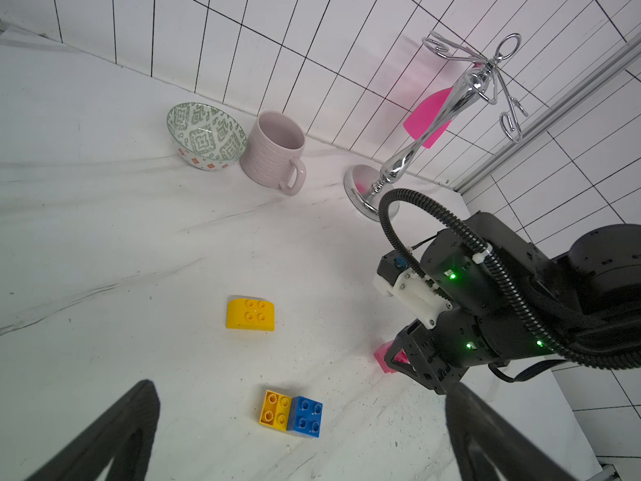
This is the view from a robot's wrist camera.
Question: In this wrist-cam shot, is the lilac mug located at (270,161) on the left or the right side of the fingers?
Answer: Left

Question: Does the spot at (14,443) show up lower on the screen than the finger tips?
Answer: Yep

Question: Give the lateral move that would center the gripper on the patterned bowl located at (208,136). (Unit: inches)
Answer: 6.1 inches to the left

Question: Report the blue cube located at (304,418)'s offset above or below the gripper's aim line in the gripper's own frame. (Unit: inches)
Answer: 8.0 inches down

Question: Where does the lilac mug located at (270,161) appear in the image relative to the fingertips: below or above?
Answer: Above

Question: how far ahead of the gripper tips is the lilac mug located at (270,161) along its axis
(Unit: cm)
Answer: 39.1 centimeters

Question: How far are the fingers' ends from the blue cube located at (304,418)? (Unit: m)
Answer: 0.234 meters

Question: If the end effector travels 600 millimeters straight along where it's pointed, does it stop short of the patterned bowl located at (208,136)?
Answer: Nope

